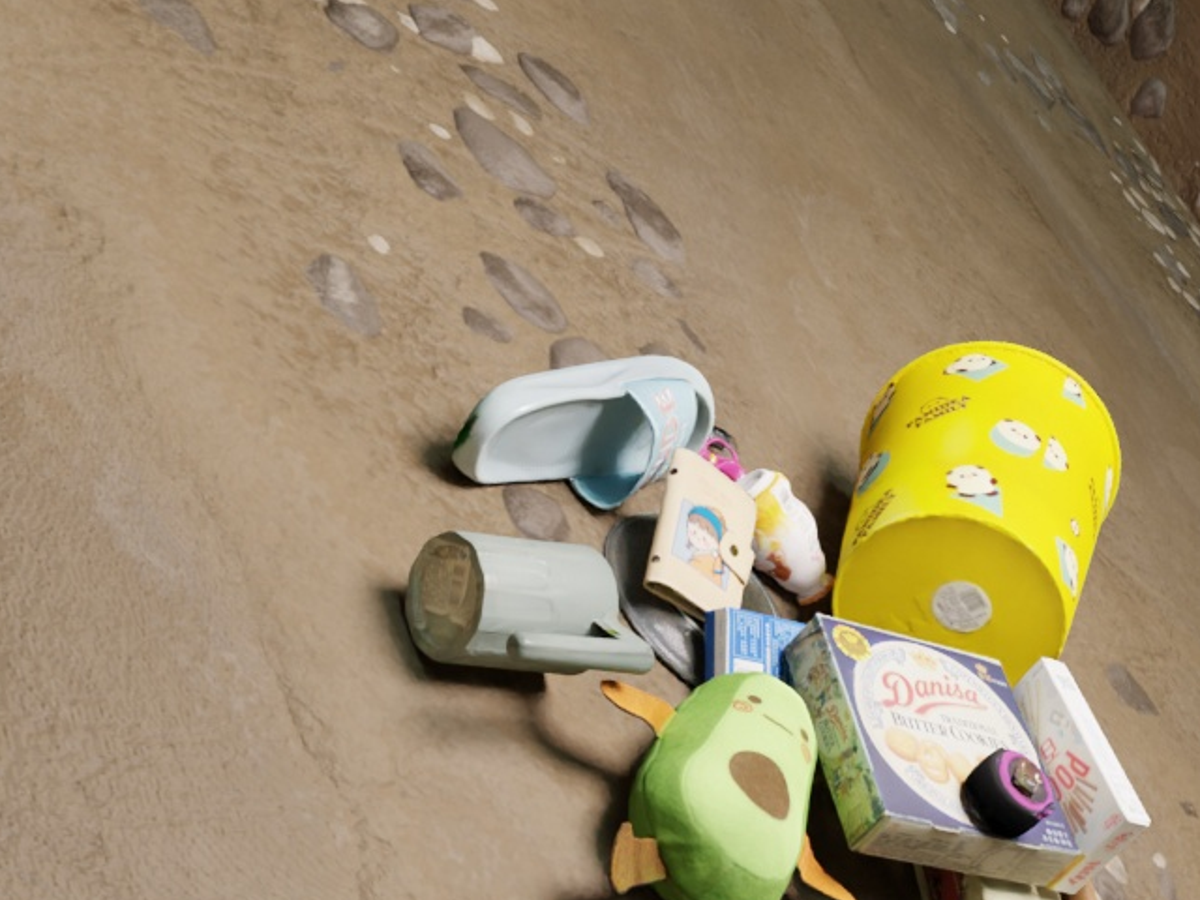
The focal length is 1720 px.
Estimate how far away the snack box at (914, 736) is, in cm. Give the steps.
Opposite edges: (786, 650), (1074, 859)
True span ≈ 25.0 cm
Span in pixels = √((1074 - 786)² + (859 - 650)²) = 356 px
Distance = focal length · true span / span in pixels = 1720 · 25.0 / 356 = 120.8 cm
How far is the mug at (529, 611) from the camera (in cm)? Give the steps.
Opposite edges: (407, 628), (652, 650)
True span ≈ 14.9 cm
Span in pixels = √((652 - 407)² + (650 - 628)²) = 246 px
Distance = focal length · true span / span in pixels = 1720 · 14.9 / 246 = 104.2 cm
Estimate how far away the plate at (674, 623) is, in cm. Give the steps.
Opposite edges: (603, 546), (704, 667)
True span ≈ 11.6 cm
Span in pixels = √((704 - 603)² + (667 - 546)²) = 158 px
Distance = focal length · true span / span in pixels = 1720 · 11.6 / 158 = 126.3 cm
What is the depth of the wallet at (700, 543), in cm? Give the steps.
Opposite edges: (720, 471), (689, 614)
True span ≈ 10.5 cm
Span in pixels = √((720 - 689)² + (614 - 471)²) = 146 px
Distance = focal length · true span / span in pixels = 1720 · 10.5 / 146 = 123.7 cm
